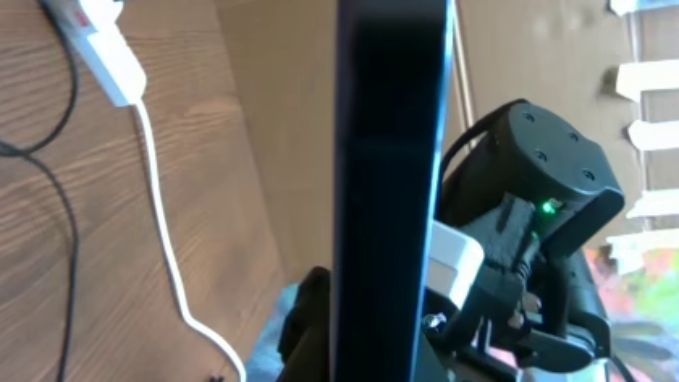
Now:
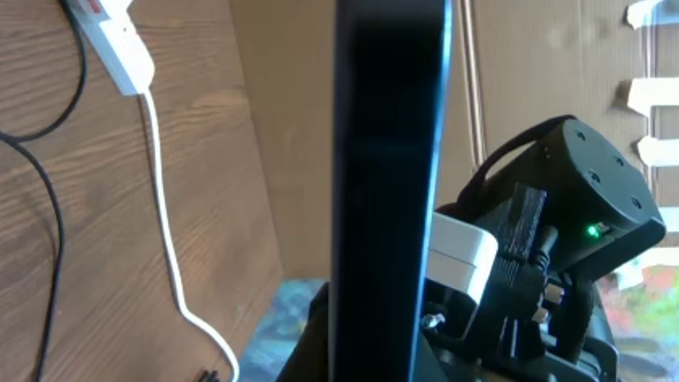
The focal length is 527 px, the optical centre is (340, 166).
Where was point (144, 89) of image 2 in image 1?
[136, 100]
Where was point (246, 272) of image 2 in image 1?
[248, 278]
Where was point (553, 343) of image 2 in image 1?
[539, 321]
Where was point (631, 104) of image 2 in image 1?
[619, 90]
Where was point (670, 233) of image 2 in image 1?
[666, 216]
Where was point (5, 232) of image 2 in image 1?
[5, 246]
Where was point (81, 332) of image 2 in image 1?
[86, 343]
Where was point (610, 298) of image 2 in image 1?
[610, 283]
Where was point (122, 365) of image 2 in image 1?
[128, 373]
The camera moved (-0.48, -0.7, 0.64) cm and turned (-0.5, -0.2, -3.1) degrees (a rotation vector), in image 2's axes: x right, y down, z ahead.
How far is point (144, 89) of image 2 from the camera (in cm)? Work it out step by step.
Match in image 1: (136, 100)
Lens distortion: small
Corrected for the turn = (136, 100) rotated by (0.5, 0.2, 3.1) degrees = (142, 85)
Parallax in y = 85 - 89 = -4 px, too small to triangulate
Depth by eye ≈ 64.5 cm
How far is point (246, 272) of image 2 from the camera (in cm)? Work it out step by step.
Match in image 1: (248, 278)
Lens distortion: small
Corrected for the turn = (248, 278) rotated by (0.5, 0.2, 3.1) degrees = (244, 268)
Parallax in y = 268 - 272 = -4 px, too small to triangulate
Depth by eye ≈ 95.4 cm
